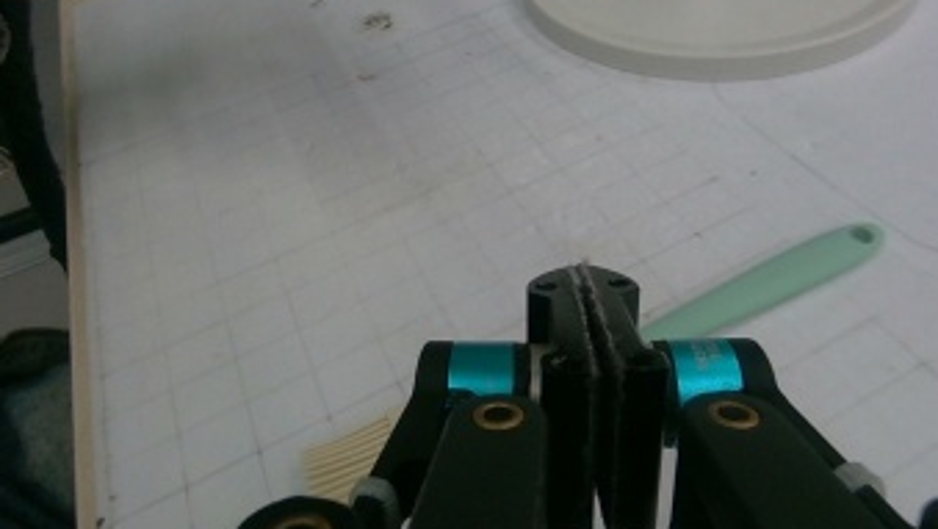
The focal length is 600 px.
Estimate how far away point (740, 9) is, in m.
0.284
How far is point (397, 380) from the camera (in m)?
0.198
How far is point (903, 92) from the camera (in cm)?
25.1
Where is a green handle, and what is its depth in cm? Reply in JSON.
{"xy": [834, 250], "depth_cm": 19.9}
